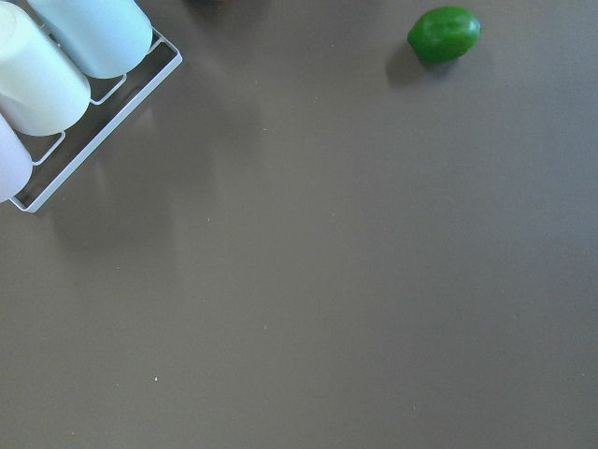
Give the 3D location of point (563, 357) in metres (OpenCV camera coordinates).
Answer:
(0.262, 0.130, 0.430)

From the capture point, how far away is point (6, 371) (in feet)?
1.374

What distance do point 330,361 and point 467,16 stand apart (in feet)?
1.192

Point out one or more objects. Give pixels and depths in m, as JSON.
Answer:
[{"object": "cup rack", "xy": [110, 123], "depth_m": 0.436}]

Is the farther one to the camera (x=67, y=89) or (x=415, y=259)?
(x=415, y=259)

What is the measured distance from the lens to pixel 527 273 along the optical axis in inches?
17.28

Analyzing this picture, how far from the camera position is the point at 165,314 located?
16.83 inches

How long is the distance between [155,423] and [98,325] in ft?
0.359

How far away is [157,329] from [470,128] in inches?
14.90

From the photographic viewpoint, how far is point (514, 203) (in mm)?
447

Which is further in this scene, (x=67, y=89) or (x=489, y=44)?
(x=489, y=44)

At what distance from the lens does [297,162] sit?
448 millimetres

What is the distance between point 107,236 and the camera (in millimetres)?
435

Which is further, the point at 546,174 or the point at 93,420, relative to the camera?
the point at 546,174

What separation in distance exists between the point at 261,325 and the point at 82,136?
0.262m

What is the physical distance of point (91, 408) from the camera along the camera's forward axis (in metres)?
0.416

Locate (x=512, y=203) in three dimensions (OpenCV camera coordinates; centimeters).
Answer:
(21.9, -2.4, 44.7)

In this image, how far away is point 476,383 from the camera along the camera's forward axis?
425 millimetres
